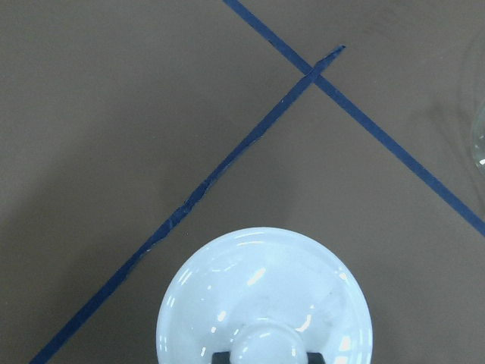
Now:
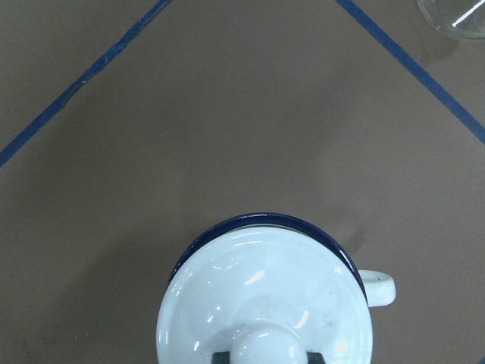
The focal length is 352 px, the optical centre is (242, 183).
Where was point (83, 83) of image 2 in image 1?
[148, 251]
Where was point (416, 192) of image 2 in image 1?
out of view
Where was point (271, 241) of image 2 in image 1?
moved
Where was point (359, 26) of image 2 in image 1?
[420, 180]
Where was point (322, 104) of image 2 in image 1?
[393, 260]
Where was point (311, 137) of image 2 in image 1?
[385, 295]
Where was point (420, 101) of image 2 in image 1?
[482, 252]
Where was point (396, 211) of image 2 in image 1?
out of view
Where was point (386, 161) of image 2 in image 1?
[457, 314]
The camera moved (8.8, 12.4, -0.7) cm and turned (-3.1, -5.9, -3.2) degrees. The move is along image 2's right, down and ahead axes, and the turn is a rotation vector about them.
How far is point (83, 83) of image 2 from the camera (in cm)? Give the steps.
Same point in image 1: (148, 251)
Lens distortion: small
Without the rotation = (148, 251) rotated by (3.1, 5.9, 3.2) degrees = (184, 226)
Shift in y = 226 − 83 = 143 px
Pixels from centre = 226 − 183 = 43 px
Depth = (focal length × move down − pixels from centre × move ahead) ÷ shift = (352 × 12.4 − 43 × (-0.7)) ÷ 143 = (4364.8 − (-30.1)) ÷ 143 = 4394.9 ÷ 143 = 30.7 cm
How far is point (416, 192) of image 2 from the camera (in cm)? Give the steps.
Same point in image 1: out of view, so can't triangulate
Depth ≈ 28.6 cm
